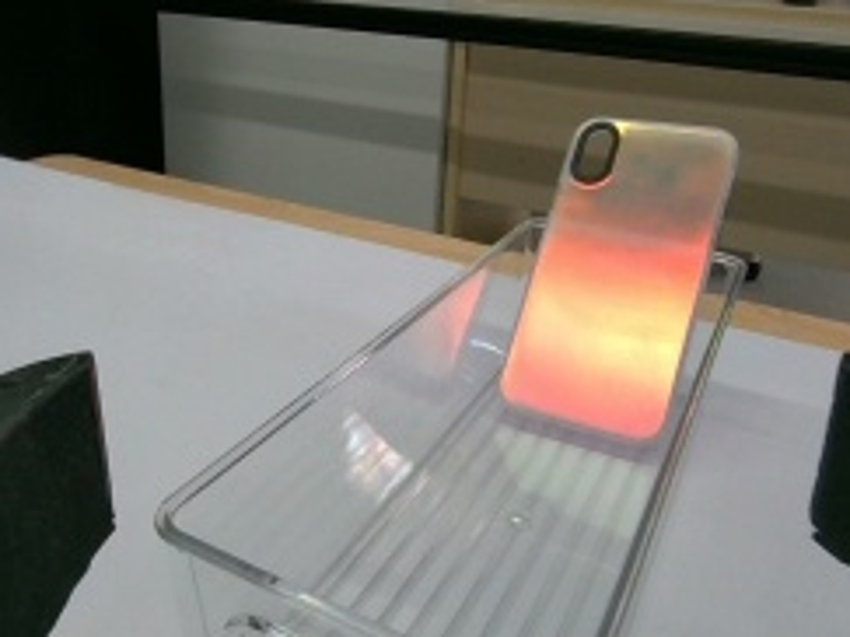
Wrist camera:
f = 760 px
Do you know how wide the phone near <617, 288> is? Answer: ~70 millimeters
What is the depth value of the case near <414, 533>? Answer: ~267 millimeters
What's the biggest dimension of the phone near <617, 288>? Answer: ~140 millimeters
